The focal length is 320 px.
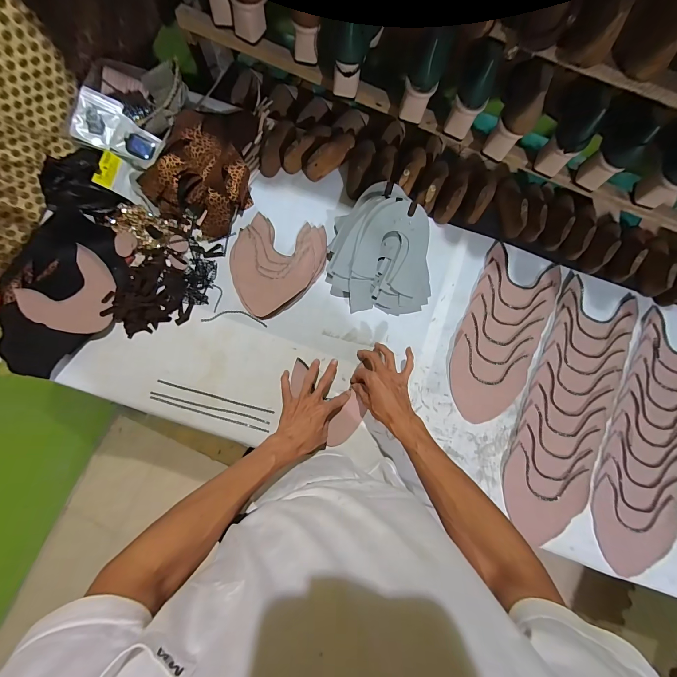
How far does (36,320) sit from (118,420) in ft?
3.05

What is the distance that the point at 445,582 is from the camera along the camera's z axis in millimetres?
251

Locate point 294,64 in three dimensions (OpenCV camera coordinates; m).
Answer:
(-0.087, -0.540, 0.627)

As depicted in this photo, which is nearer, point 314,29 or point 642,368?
point 314,29

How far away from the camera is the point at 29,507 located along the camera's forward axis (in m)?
1.15

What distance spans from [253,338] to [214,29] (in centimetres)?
62.1

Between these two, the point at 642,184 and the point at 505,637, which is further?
the point at 642,184

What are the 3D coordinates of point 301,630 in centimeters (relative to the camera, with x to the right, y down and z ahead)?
(-2.4, 18.4, 20.2)

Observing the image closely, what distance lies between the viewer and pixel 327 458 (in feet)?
1.83

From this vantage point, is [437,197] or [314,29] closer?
[314,29]

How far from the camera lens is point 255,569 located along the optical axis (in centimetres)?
26.6

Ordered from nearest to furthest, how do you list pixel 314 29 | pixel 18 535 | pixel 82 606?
pixel 82 606, pixel 314 29, pixel 18 535

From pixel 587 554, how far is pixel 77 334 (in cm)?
107.1

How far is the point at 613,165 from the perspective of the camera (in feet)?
1.85

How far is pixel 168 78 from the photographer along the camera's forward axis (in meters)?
0.63

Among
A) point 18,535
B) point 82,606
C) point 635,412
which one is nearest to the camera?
point 82,606

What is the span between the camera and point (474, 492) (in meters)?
0.41

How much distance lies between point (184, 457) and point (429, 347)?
1.21 meters

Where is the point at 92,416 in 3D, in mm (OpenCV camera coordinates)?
(-987, 313, 1277)

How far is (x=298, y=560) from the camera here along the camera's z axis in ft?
0.90

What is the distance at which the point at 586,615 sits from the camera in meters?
1.31

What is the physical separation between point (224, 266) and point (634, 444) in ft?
3.00

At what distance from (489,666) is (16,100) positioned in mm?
1052
